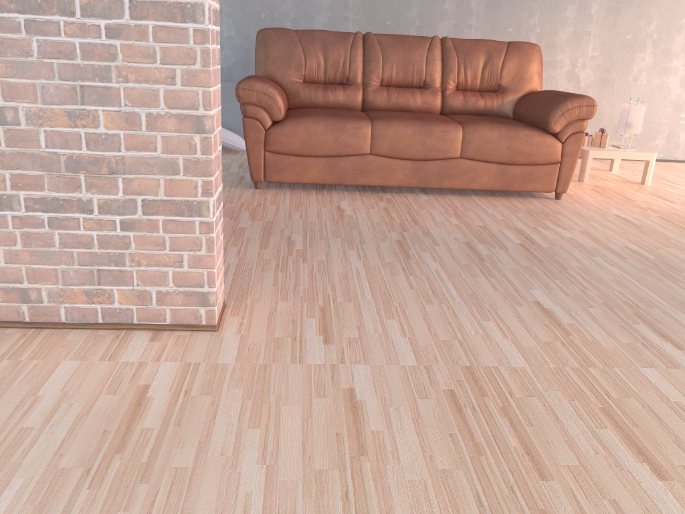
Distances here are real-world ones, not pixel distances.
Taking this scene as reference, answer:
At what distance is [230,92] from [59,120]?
137 inches

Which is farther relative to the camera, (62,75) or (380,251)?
(380,251)

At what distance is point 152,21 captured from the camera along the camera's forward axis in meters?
1.54

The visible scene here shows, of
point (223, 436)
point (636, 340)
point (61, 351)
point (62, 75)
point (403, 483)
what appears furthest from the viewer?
point (636, 340)

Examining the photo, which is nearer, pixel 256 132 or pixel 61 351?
pixel 61 351

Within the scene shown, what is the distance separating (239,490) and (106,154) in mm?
987

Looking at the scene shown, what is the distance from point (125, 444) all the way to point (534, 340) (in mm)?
1244

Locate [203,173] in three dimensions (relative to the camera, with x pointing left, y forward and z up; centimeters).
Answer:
(40, 168, 24)

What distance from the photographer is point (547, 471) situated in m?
1.30

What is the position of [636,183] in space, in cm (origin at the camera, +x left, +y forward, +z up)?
(-221, 447, 55)

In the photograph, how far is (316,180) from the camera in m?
3.64

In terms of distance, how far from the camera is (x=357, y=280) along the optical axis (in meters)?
2.31

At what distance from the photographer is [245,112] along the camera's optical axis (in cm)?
348

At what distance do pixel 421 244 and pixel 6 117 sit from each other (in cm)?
177

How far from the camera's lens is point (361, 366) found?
5.52 feet

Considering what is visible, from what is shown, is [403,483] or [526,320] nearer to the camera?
[403,483]

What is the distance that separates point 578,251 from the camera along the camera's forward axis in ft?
9.18

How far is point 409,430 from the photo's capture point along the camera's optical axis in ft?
4.63

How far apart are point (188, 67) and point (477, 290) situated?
51.8 inches

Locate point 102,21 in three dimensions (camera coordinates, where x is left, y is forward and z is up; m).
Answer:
(0.62, 1.53, 0.61)

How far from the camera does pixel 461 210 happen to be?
3.43 meters

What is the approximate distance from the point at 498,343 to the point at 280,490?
924 millimetres

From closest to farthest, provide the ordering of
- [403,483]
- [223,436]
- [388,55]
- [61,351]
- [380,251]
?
1. [403,483]
2. [223,436]
3. [61,351]
4. [380,251]
5. [388,55]
